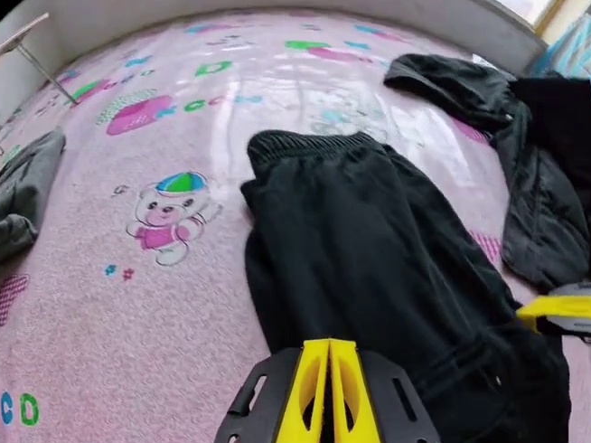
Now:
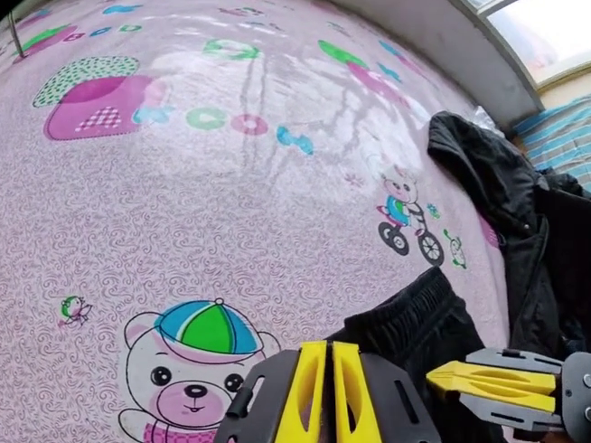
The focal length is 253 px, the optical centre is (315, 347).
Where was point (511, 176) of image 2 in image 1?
[483, 83]
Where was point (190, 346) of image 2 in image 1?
[170, 192]
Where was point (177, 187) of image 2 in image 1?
[176, 137]
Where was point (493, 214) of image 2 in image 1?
[473, 117]
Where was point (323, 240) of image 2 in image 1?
hidden
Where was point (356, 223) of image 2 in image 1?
[290, 127]
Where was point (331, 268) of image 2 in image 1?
hidden
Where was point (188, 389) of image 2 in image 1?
[164, 209]
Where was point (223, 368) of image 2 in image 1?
[184, 198]
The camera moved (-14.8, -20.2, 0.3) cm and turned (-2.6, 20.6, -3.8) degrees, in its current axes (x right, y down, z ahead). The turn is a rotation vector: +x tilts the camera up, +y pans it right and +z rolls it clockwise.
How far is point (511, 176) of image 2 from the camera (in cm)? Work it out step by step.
Match in image 1: (483, 83)
Lens distortion: too large to triangulate
Depth ≈ 38.6 cm
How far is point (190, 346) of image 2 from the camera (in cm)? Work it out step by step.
Match in image 1: (170, 192)
Lens distortion: too large to triangulate
Depth ≈ 15.0 cm
